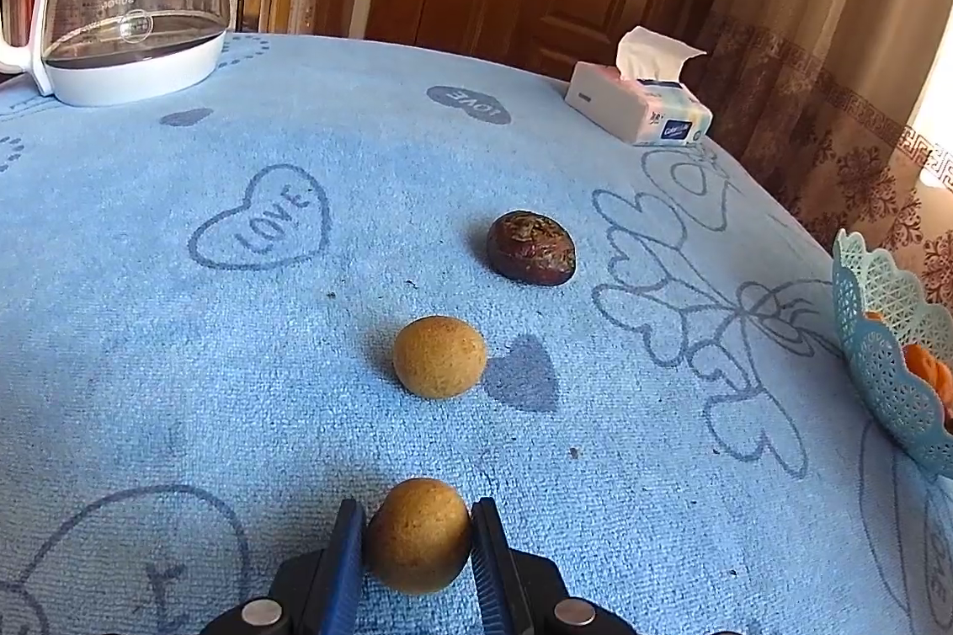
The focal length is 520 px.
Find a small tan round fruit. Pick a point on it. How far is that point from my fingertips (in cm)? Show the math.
Where the fingertips would meet: pixel (417, 516), depth ≈ 13.1 cm
Small tan round fruit: pixel (415, 546), depth ≈ 11.0 cm
Forward = object depth - fingertip depth = 11.0 - 13.1 = -2.1 cm
Right of the fingertips ≈ 0.0 cm
Down from the fingertips ≈ 0.1 cm
Straight-line distance = √(forward² + right² + down²) = √((-2.1)² + 0.0² + 0.1²) = 2.1 cm
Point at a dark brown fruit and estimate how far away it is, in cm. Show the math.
Pixel: (532, 249)
Opposite edges: (486, 238), (575, 256)
Size in the image = √((575 - 486)² + (256 - 238)²) = 91 px
True size ≈ 3.9 cm
Depth = focal length × true size / size in the image = 520 × 3.9 / 91 = 22.3 cm
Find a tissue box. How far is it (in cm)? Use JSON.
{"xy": [658, 112], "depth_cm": 37.4}
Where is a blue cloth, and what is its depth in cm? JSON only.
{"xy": [78, 375], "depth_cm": 14.1}
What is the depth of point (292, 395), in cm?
15.6
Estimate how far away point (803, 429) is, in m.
0.20
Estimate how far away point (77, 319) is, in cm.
15.5
